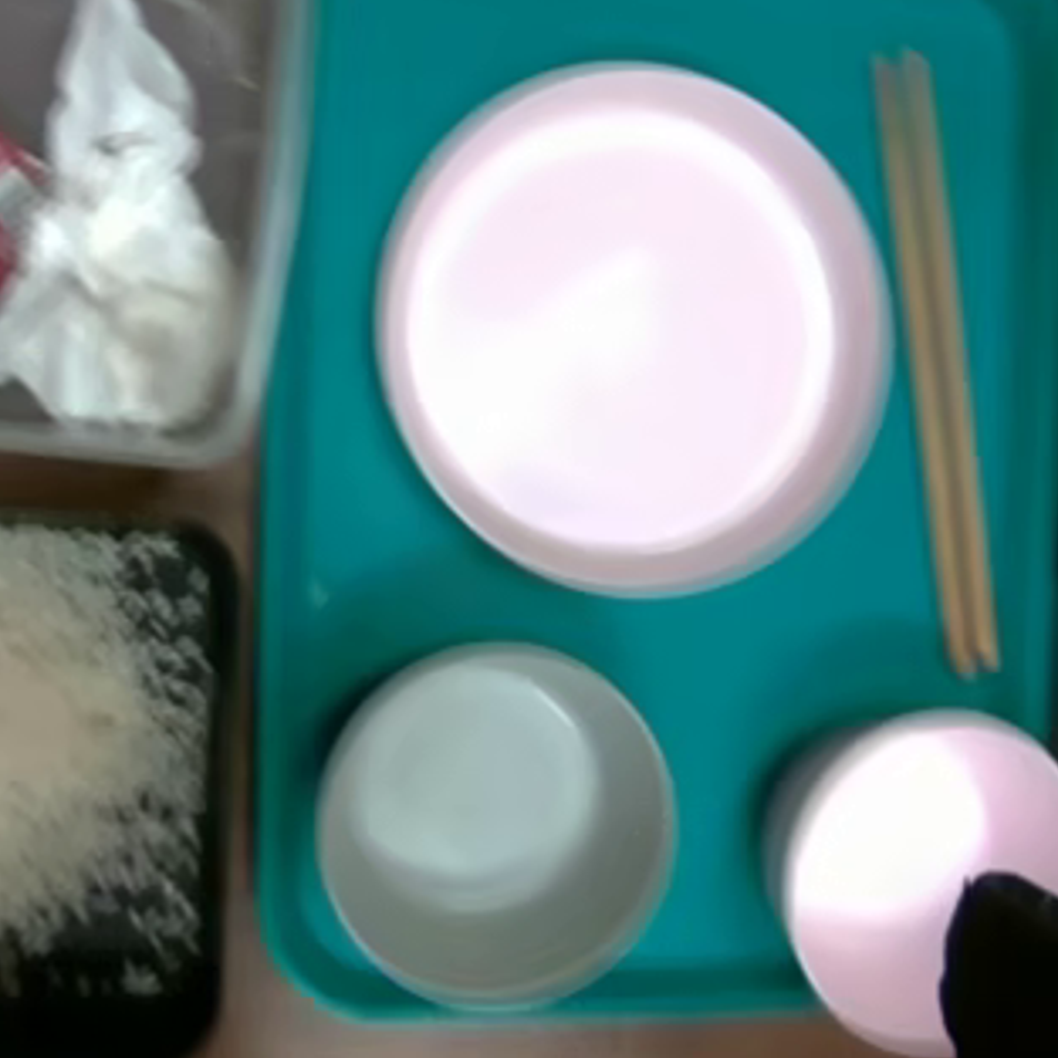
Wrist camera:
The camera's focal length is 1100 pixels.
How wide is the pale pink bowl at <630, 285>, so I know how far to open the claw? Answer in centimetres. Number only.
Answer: 19
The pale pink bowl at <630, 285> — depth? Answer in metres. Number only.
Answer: 0.41
